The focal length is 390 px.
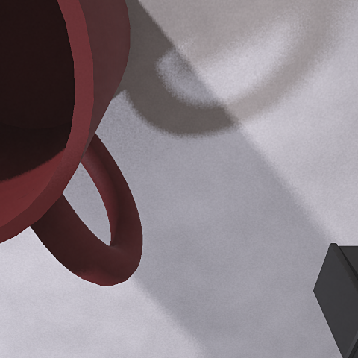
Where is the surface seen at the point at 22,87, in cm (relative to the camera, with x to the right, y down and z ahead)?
(-5.6, -3.2, 13.6)

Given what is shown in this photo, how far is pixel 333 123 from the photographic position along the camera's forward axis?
5.93 inches

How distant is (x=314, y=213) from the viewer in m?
0.167

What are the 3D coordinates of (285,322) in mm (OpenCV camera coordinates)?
(50, 68, 191)

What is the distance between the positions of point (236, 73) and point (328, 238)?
0.081 metres

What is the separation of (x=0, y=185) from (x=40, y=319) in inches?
4.43

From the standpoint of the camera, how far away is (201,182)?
0.158m

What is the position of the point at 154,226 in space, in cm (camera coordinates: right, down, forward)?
(-1.0, 2.0, 16.6)

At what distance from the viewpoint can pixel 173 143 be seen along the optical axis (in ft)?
0.496

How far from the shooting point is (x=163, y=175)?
0.157 meters

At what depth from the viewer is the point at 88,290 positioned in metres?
0.179

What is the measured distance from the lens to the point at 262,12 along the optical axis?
0.134 meters

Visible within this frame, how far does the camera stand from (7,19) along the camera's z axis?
126 millimetres

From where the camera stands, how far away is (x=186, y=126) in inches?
5.85
